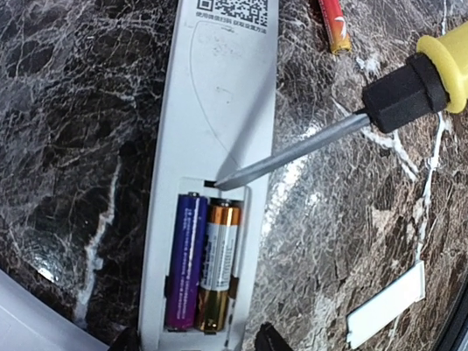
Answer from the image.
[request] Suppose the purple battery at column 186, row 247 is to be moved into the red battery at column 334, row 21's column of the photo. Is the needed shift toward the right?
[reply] yes
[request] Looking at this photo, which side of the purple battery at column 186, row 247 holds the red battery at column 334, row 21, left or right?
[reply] right
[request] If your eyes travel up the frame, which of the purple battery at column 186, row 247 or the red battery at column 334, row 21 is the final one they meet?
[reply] the red battery
